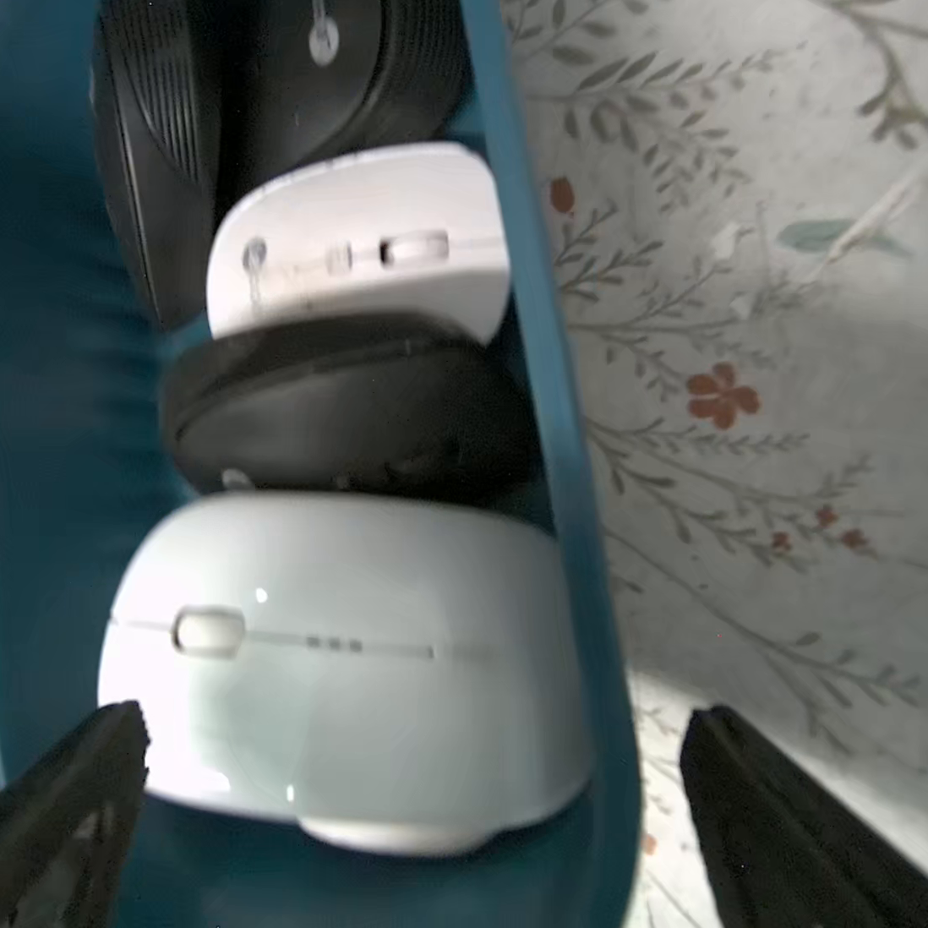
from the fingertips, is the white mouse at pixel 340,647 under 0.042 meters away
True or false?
True
